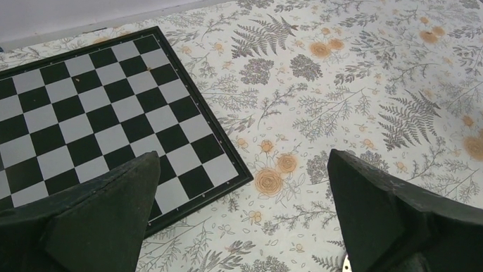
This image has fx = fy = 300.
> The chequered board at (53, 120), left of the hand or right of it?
left
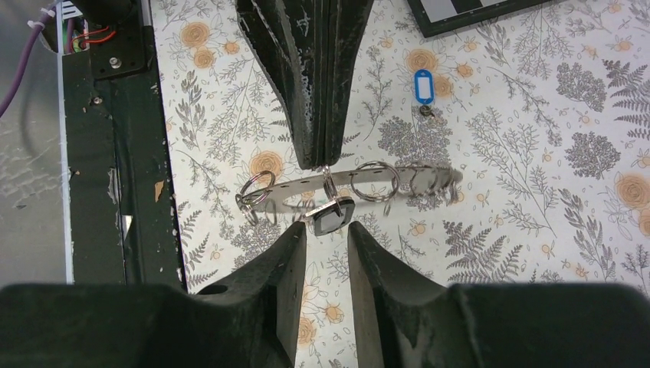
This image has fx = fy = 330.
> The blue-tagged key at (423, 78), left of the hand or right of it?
right
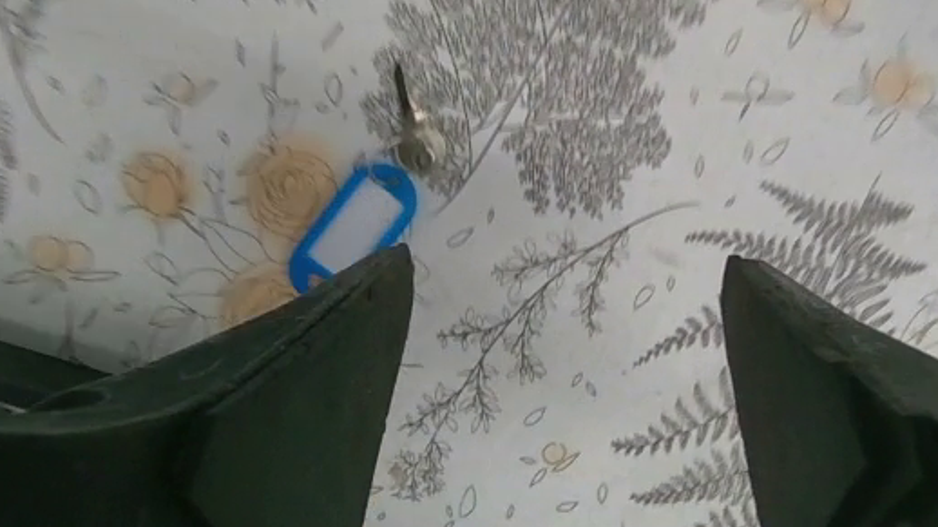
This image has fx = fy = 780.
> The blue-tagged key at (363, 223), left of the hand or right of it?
left
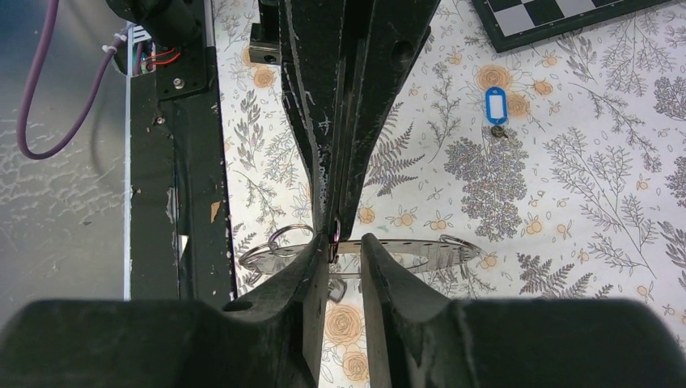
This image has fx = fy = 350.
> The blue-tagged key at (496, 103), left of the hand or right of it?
right
